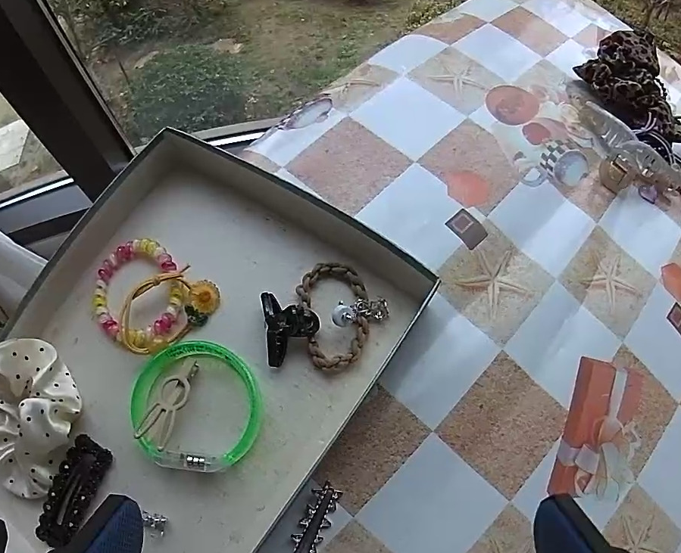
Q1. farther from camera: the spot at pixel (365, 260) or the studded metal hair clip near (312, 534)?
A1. spot at pixel (365, 260)

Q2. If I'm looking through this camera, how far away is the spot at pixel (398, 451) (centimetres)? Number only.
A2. 24.6

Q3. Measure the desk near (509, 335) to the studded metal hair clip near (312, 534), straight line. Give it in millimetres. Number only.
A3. 167

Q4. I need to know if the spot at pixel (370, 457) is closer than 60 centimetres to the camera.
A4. yes

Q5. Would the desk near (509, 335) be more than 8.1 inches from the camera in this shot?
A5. yes

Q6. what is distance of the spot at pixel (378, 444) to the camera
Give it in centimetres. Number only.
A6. 24.8

